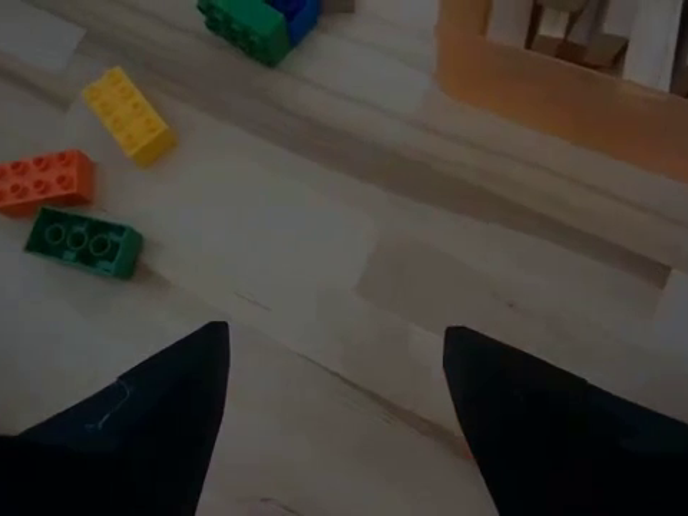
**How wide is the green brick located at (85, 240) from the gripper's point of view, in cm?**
3.2 centimetres

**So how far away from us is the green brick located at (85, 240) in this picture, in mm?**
286 millimetres

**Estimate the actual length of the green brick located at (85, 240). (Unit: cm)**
7.0 centimetres

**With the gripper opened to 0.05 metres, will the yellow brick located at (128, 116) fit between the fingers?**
yes

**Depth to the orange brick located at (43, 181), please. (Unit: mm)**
297 millimetres

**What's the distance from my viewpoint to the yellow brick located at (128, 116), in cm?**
30.4 centimetres

